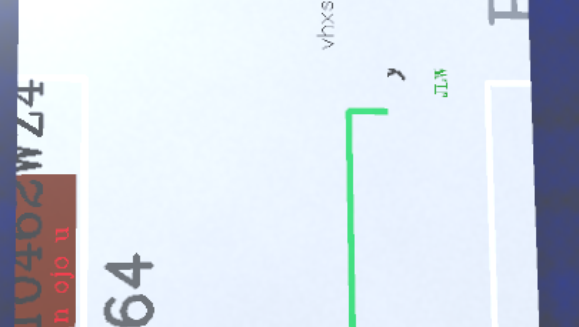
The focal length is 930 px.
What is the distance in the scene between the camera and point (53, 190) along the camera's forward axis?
0.317ft

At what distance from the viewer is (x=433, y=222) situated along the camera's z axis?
9.9 cm

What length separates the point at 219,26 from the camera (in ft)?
0.33

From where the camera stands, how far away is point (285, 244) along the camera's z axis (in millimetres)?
98

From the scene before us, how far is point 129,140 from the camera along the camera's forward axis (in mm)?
98

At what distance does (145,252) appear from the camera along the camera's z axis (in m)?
0.10

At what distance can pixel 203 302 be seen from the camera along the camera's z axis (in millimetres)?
97
